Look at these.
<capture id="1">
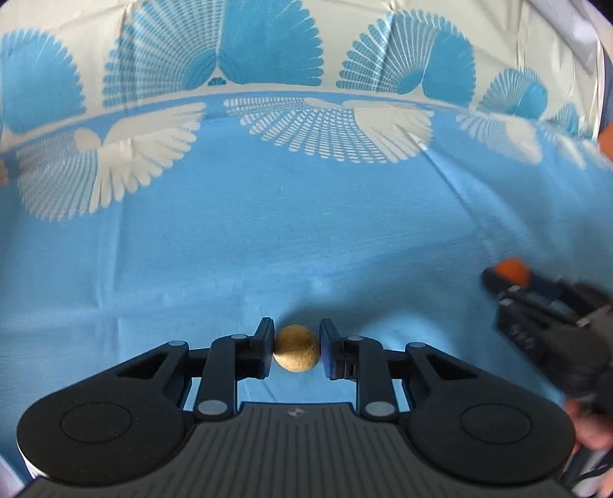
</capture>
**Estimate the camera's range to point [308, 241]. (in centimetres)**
20.3 cm

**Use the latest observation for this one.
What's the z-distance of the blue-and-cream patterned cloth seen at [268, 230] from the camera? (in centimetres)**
20.6 cm

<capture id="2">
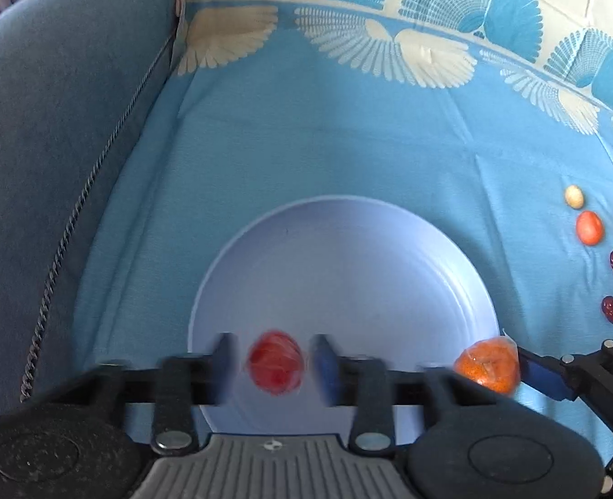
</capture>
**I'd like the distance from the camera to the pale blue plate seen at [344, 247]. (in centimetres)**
23.2 cm

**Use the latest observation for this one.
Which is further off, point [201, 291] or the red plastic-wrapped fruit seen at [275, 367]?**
point [201, 291]

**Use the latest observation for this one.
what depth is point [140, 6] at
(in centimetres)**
25.8 cm

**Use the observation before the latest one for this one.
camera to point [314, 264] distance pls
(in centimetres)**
19.3 cm

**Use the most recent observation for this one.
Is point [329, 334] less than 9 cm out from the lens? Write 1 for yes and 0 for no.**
0

